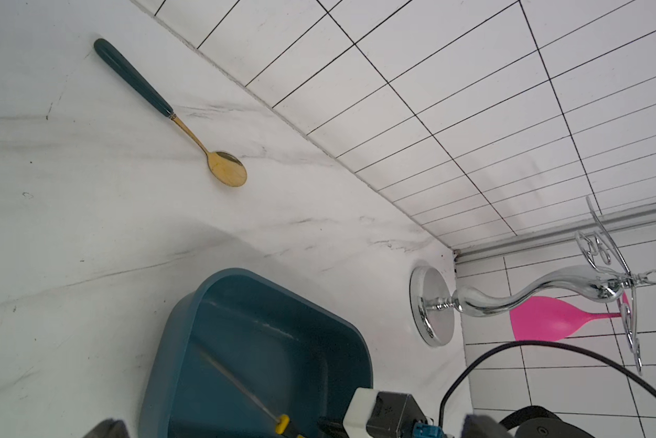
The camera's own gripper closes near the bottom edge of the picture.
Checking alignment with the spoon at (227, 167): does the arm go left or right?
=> Left.
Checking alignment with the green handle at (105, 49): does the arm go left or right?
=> Left.
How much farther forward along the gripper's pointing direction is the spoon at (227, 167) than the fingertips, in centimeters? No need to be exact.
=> About 33 cm.
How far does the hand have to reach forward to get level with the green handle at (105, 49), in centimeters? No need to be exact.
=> About 31 cm.
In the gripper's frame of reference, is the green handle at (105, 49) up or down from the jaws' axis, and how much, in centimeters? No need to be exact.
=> Up: 8 cm.
